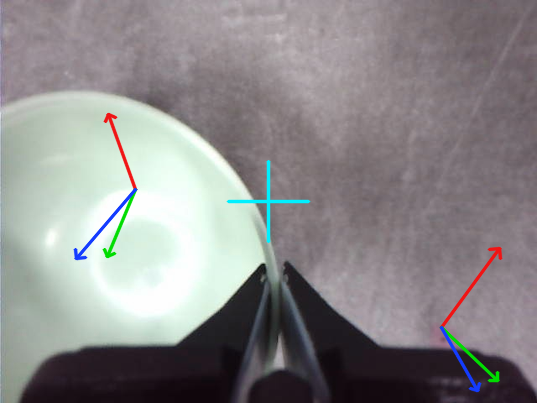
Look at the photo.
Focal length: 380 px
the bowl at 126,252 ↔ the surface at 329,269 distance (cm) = 9.2
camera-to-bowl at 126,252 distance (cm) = 17.2
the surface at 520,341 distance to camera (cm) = 15.4
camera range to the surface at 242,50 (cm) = 18.6
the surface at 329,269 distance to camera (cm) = 17.1
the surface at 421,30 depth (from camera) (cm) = 17.1
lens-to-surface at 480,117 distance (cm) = 16.3
